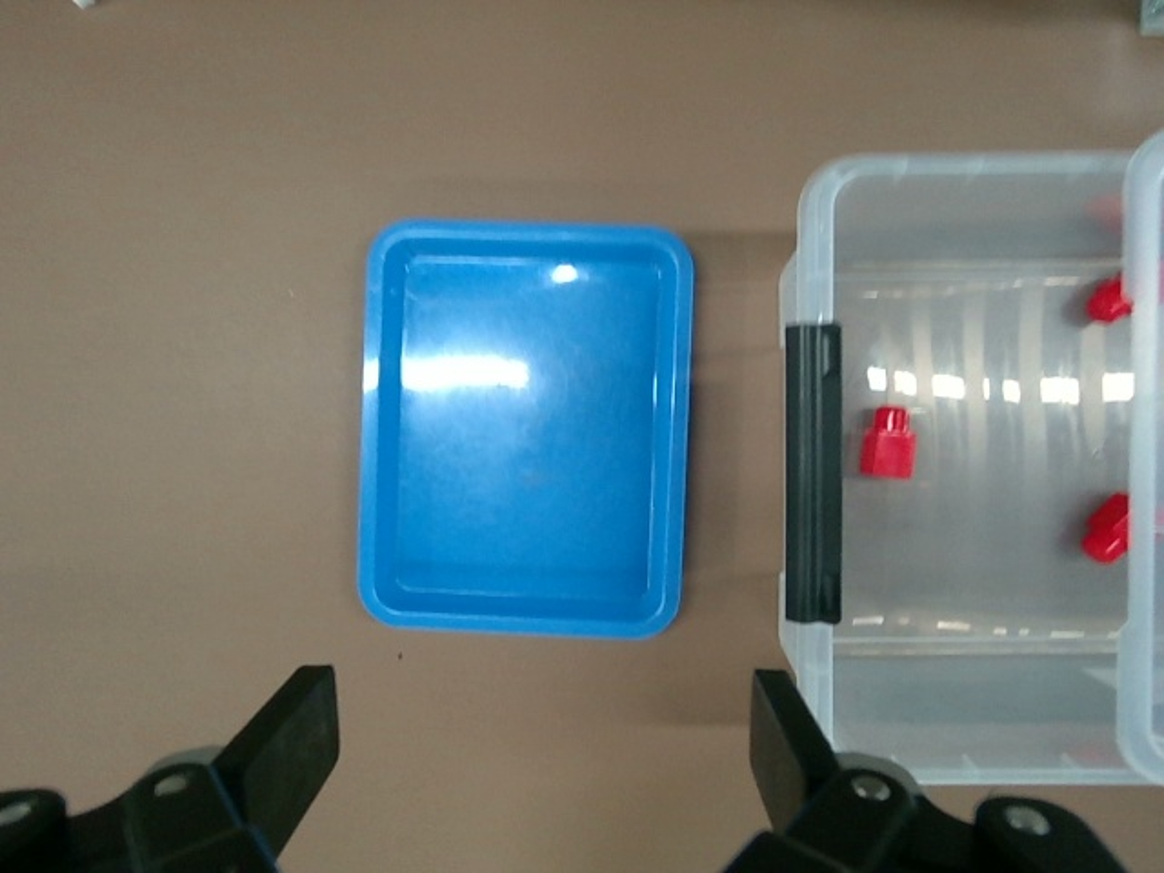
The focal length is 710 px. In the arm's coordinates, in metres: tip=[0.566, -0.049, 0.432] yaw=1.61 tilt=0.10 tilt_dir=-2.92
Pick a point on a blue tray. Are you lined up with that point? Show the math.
Blue tray: at (522, 459)
Spot straight below the gripper: (586, 524)
Gap right in the picture ≈ -0.053 m
Gap up in the picture ≈ 0.056 m
Picture right, in the arm's axes = (cos(yaw), sin(yaw)) = (cos(1.61), sin(1.61)) = (-0.039, 0.999)
Picture up, in the arm's axes = (-sin(yaw), cos(yaw)) = (-0.999, -0.039)
Move = gap right · picture right + gap up · picture up = -0.053 · (-0.039, 0.999) + 0.056 · (-0.999, -0.039) = (-0.054, -0.055) m
New position = tip + move = (0.566, -0.049) + (-0.054, -0.055) = (0.512, -0.104) m
Length of the move = √((-0.054)² + (-0.055)²) = 0.077 m
Lined up (within 0.02 m)? 0.077 ≥ 0.02, so no
